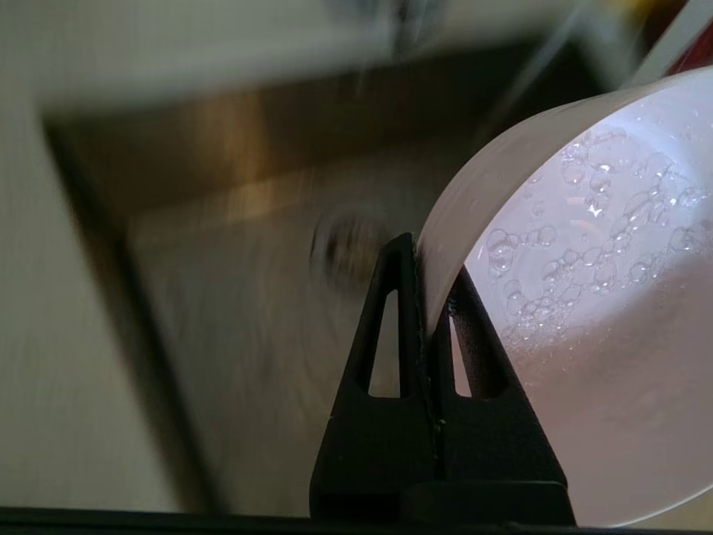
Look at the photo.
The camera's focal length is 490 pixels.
Question: What's the distance to the bowl wall at pixel (635,297) from the camera position?
A. 9.1 centimeters B. 18.0 centimeters
Answer: B

Question: Tell me how far it is between pixel (448,90) and pixel (631,466).
A. 79.4 centimeters B. 46.7 centimeters C. 16.1 centimeters D. 27.4 centimeters
Answer: B

Question: depth from camera for pixel (219,155)
A. 46.6 centimeters B. 22.3 centimeters
Answer: A

